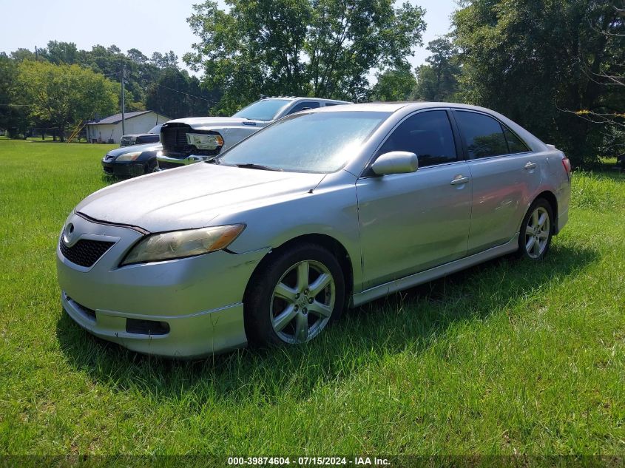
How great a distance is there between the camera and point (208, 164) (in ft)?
13.3

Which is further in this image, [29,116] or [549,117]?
[29,116]

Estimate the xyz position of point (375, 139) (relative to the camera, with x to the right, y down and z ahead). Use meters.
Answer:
(0.44, -0.66, 3.55)

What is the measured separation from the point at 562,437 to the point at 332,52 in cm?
2929

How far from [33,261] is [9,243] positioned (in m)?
0.93

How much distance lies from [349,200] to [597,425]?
5.78ft

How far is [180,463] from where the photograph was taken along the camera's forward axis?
205 centimetres

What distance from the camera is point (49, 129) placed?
7212 centimetres

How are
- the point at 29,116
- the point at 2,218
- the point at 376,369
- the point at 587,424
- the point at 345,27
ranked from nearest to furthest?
the point at 587,424
the point at 376,369
the point at 2,218
the point at 345,27
the point at 29,116

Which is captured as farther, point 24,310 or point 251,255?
point 24,310

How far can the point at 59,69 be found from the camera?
7362 centimetres

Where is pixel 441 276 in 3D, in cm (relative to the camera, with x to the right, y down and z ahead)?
(101, 33, 394)

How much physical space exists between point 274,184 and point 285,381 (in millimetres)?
1201

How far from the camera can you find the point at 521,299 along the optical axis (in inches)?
151

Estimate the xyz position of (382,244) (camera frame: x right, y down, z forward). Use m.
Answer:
(0.47, 0.07, 3.38)

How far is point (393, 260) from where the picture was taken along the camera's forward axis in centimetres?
348

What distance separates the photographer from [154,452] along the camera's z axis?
211 cm

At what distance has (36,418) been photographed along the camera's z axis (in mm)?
2396

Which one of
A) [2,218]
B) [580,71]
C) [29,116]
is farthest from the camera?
[29,116]

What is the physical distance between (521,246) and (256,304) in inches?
121

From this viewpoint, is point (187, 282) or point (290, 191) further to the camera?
point (290, 191)

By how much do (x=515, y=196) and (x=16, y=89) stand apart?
265 feet

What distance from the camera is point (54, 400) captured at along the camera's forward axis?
2.54m
